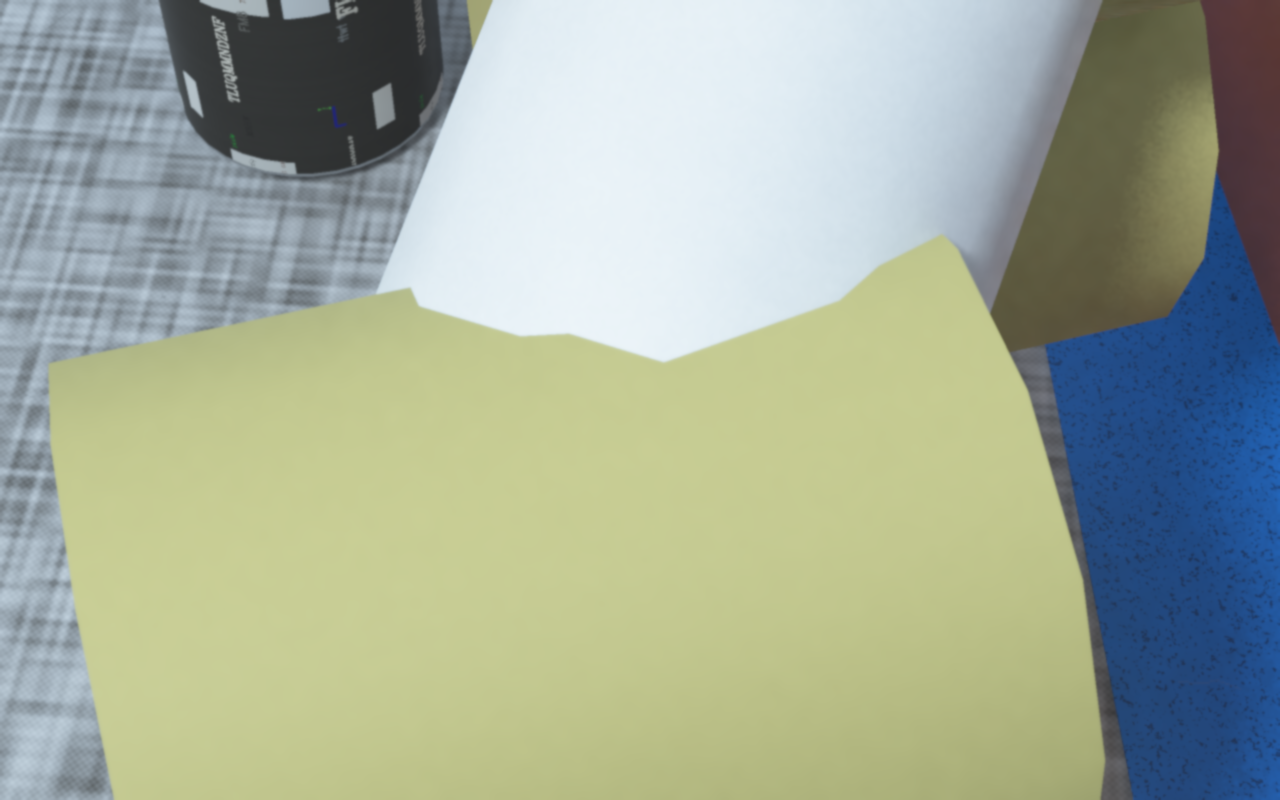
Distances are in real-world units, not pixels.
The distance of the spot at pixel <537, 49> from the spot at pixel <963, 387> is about 0.059m.
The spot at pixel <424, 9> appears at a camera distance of 0.518m.
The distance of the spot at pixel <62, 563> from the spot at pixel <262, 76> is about 0.121m.
